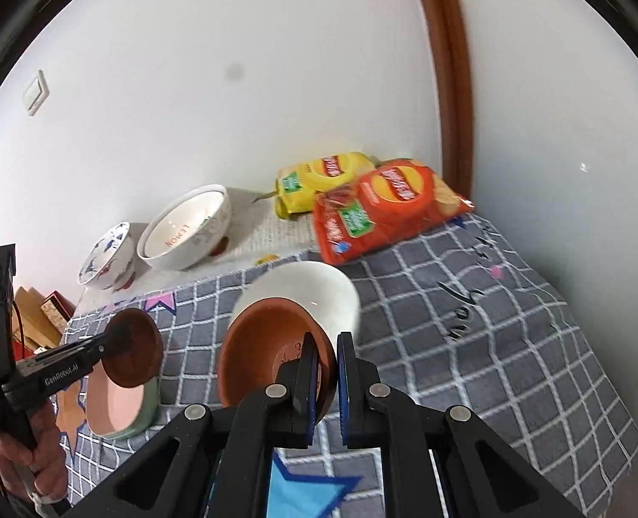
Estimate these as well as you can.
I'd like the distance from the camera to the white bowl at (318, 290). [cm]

25.8 cm

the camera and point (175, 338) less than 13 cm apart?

no

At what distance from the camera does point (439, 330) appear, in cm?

22.1 cm

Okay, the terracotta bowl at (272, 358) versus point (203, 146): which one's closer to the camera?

the terracotta bowl at (272, 358)

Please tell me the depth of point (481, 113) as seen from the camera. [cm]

35.3 cm

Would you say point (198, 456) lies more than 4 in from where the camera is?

no

